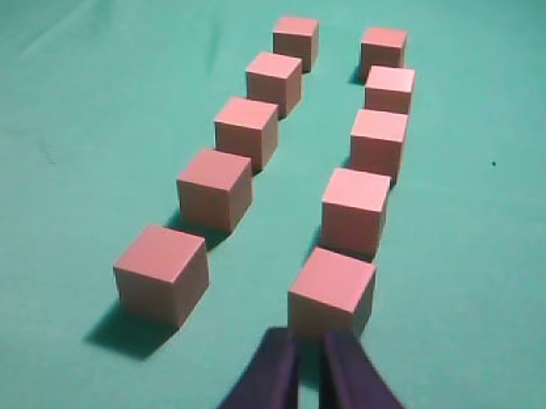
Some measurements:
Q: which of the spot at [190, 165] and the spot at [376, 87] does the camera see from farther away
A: the spot at [376, 87]
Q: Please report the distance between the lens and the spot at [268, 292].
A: 12.0 inches
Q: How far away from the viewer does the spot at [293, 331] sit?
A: 11.2 inches
